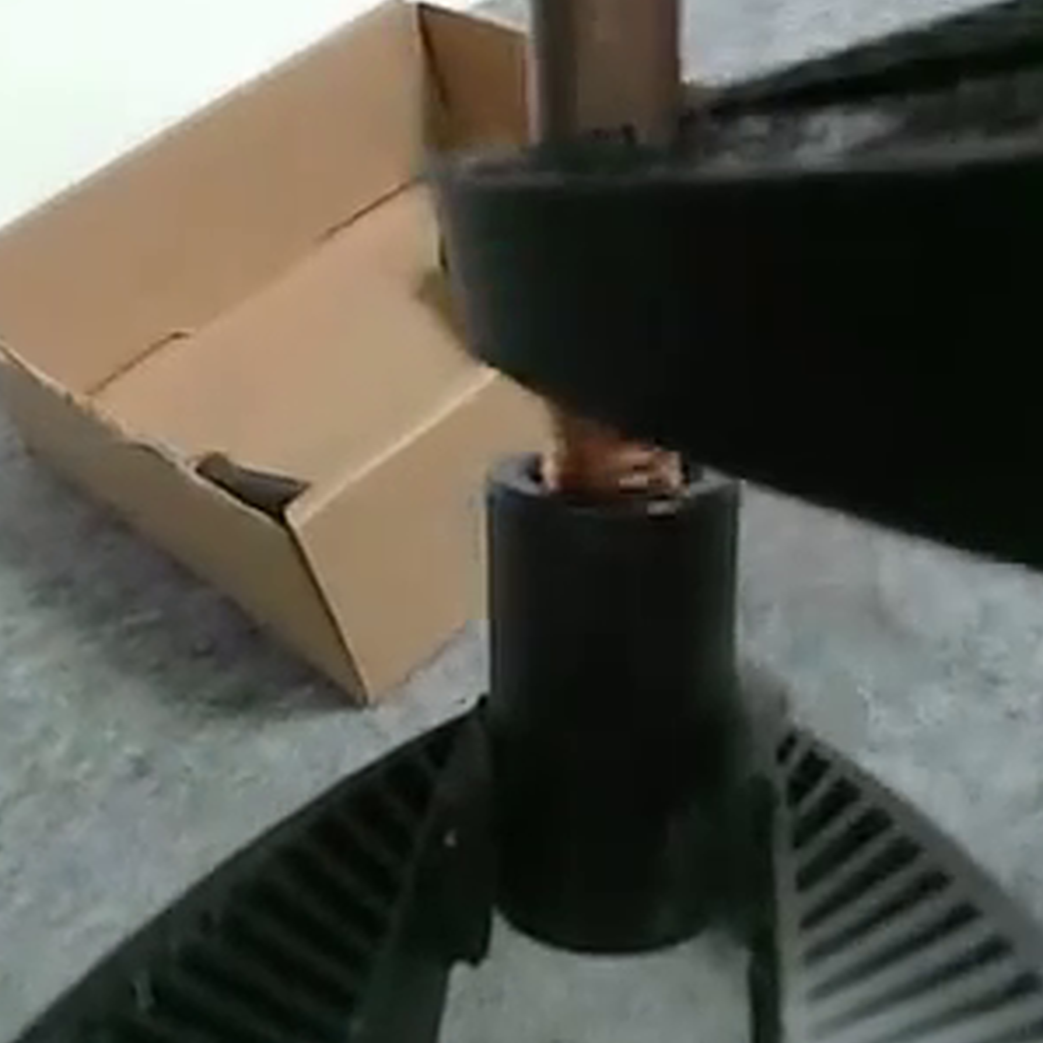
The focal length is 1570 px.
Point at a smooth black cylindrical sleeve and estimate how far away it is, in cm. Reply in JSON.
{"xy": [610, 666], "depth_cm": 11.1}
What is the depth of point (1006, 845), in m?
0.257
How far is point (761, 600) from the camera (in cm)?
30.9
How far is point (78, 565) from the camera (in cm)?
36.1
